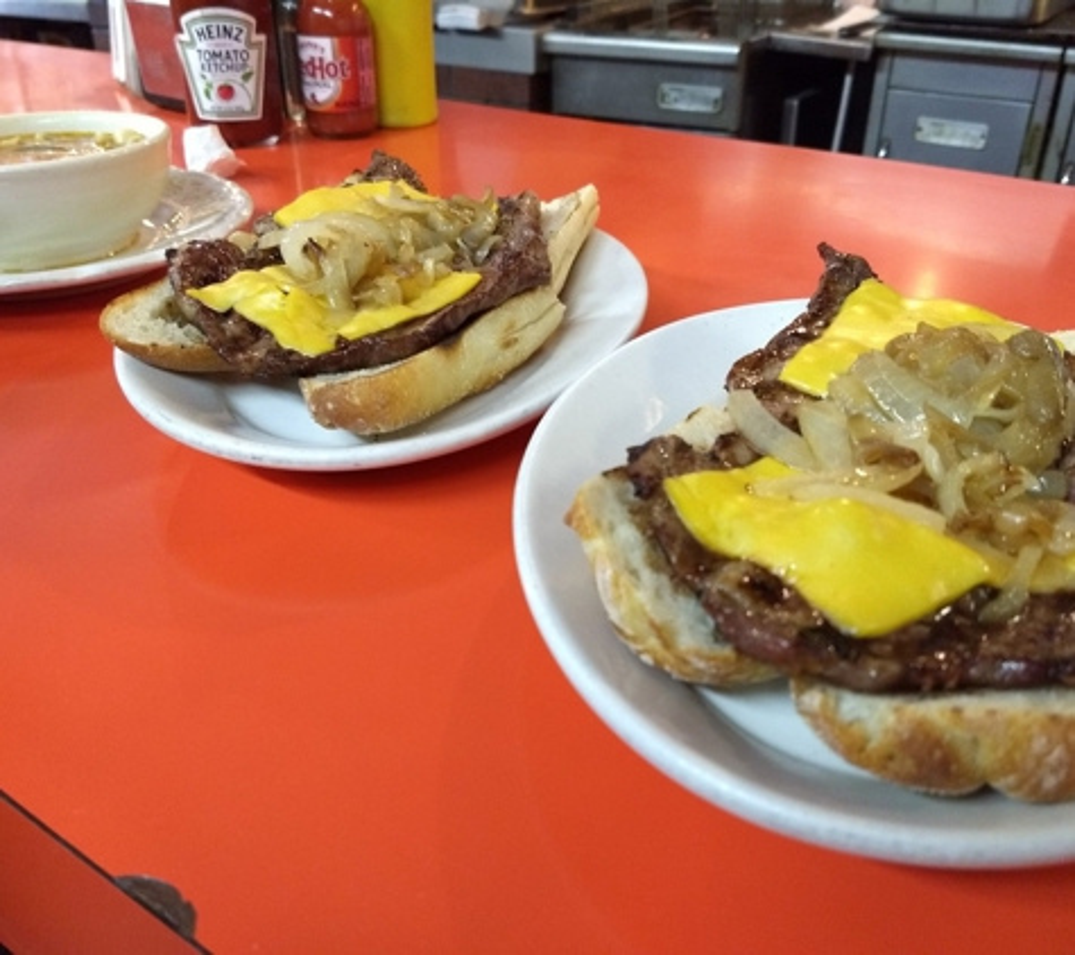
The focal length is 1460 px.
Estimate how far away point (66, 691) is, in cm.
47.6
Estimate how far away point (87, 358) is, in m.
0.657
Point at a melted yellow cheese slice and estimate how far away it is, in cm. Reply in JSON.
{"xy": [829, 548], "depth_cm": 43.6}
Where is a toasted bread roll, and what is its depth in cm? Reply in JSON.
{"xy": [394, 381], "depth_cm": 56.2}
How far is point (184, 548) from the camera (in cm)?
53.4
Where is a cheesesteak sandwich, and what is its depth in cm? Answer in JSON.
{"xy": [365, 297], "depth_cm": 59.0}
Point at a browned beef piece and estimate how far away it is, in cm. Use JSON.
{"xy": [376, 347], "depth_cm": 56.8}
